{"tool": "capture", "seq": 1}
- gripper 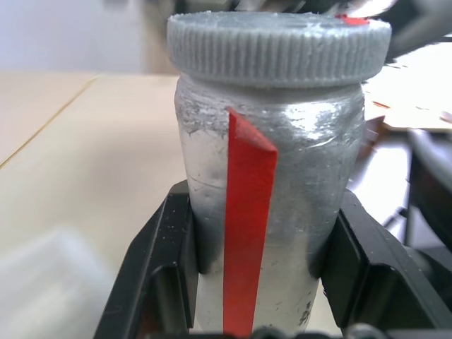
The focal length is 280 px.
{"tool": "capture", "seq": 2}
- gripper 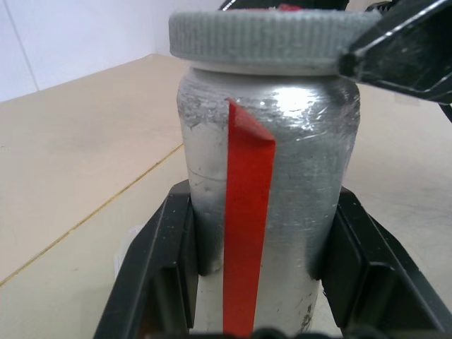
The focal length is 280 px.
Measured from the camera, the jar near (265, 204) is six centimetres away.
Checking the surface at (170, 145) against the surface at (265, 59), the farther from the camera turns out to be the surface at (170, 145).
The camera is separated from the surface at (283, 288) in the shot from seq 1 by seven centimetres.
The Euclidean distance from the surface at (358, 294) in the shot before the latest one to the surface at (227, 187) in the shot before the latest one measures four centimetres.
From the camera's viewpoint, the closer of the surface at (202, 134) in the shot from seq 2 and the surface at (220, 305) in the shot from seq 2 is the surface at (202, 134) in the shot from seq 2.
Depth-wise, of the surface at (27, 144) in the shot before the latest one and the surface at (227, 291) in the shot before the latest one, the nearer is the surface at (227, 291) in the shot before the latest one.
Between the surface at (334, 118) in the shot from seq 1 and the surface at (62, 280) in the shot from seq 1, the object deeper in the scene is the surface at (62, 280) in the shot from seq 1.
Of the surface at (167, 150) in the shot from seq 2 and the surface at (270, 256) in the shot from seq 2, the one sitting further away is the surface at (167, 150) in the shot from seq 2.
